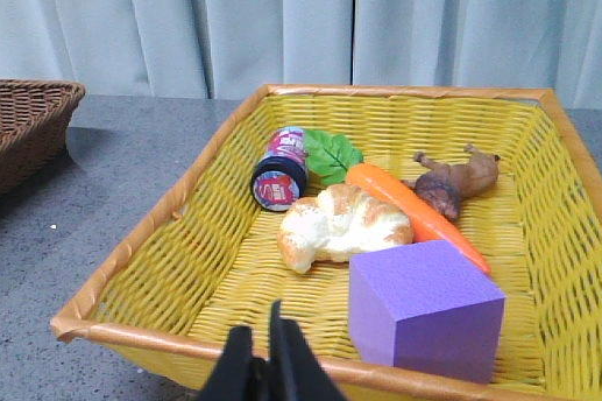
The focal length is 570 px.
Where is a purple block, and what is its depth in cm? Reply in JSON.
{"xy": [425, 310], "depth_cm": 28.4}
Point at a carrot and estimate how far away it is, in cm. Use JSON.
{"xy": [430, 224], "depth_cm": 42.0}
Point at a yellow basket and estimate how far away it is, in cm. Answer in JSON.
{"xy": [200, 271], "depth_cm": 40.8}
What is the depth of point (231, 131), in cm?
51.9
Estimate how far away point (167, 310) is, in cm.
36.3
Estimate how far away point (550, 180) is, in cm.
44.1
